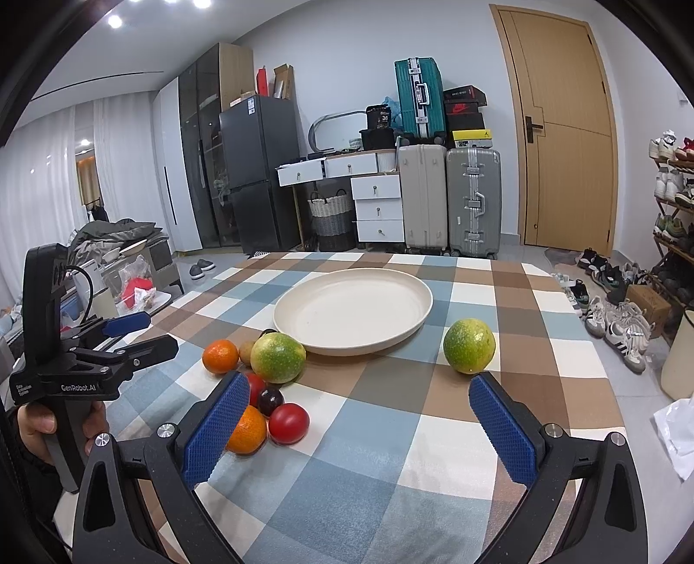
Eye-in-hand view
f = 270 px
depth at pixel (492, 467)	0.5 ft.
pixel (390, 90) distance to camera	6.8 ft.
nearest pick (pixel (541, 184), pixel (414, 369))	Pixel (414, 369).
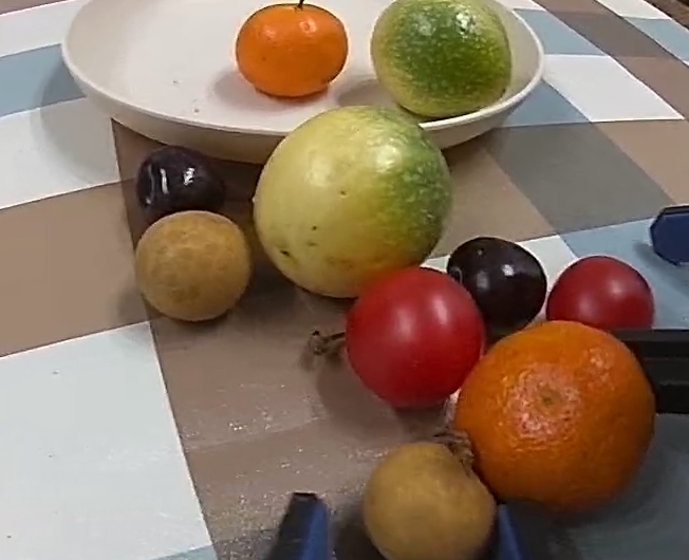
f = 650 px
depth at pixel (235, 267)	0.6 ft.
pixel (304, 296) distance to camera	0.7 ft.
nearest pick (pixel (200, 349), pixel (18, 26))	Pixel (200, 349).
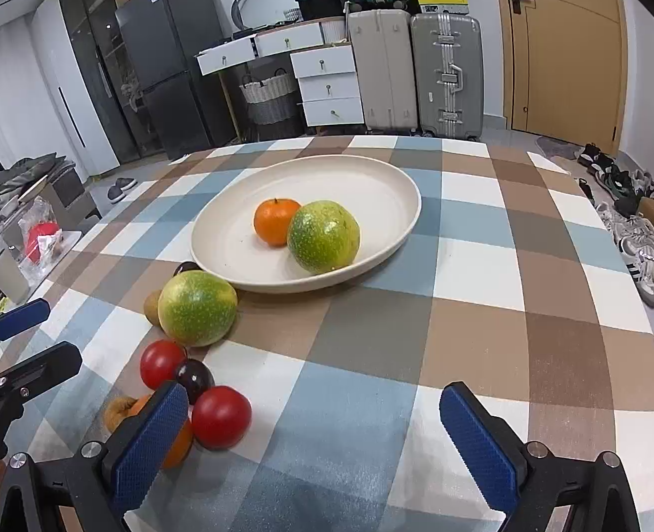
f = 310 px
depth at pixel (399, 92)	5.9 ft.
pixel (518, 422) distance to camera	0.4 ft.
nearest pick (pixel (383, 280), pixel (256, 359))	Pixel (256, 359).
